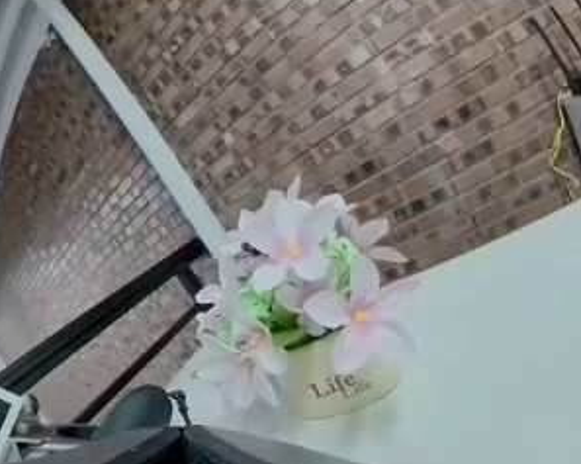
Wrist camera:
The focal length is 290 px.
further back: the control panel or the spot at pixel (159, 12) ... Not visible
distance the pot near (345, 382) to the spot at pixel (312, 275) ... 12.2 cm
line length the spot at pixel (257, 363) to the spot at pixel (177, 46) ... 122.5 cm
